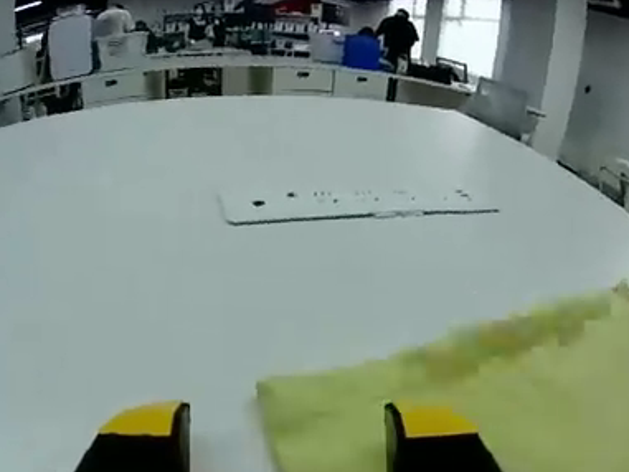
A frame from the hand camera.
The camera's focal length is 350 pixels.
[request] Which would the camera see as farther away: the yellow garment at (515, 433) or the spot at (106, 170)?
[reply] The spot at (106, 170).
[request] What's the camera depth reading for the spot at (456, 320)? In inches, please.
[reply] About 7.9 inches.
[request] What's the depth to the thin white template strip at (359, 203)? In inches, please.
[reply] About 12.6 inches.
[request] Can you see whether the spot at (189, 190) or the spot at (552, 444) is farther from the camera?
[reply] The spot at (189, 190).
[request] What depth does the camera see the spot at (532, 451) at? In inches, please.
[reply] About 4.5 inches.
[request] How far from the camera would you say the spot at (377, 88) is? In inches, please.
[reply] About 87.0 inches.
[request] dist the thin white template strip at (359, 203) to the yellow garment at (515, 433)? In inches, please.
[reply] About 9.2 inches.
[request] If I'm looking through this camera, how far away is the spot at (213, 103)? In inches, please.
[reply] About 26.1 inches.
